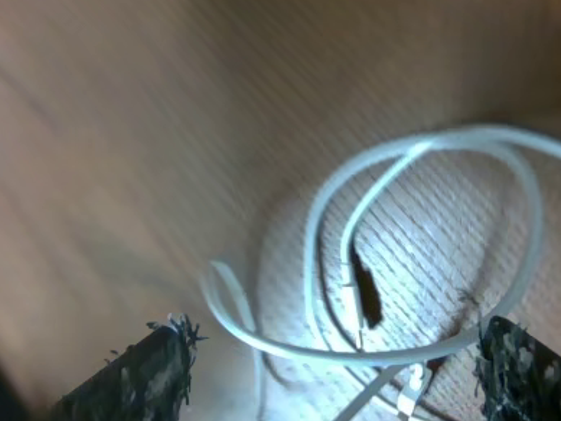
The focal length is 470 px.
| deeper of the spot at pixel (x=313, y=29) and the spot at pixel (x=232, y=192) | spot at pixel (x=232, y=192) |
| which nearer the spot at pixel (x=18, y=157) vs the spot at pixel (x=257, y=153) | spot at pixel (x=257, y=153) |
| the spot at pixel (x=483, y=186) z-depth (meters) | 0.14 |
